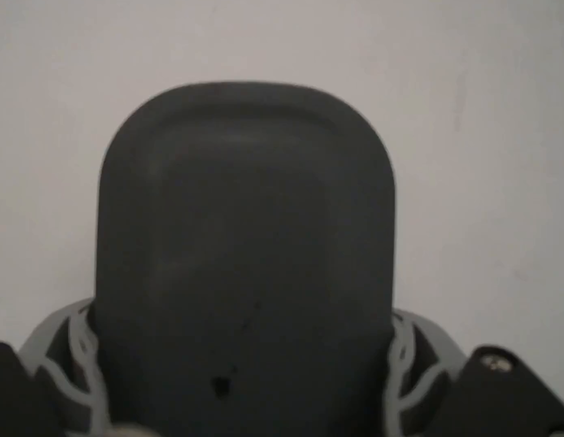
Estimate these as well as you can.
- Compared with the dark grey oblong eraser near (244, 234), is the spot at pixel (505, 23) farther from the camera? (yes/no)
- yes
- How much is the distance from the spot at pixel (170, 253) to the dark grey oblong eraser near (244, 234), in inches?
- roughly 0.7 inches
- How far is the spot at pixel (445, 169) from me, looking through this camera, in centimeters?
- roughly 22.8 centimeters
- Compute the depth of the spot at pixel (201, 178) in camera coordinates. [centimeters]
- roughly 9.5 centimeters
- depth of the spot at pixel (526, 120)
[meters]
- roughly 0.228 meters
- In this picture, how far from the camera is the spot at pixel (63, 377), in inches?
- roughly 3.0 inches
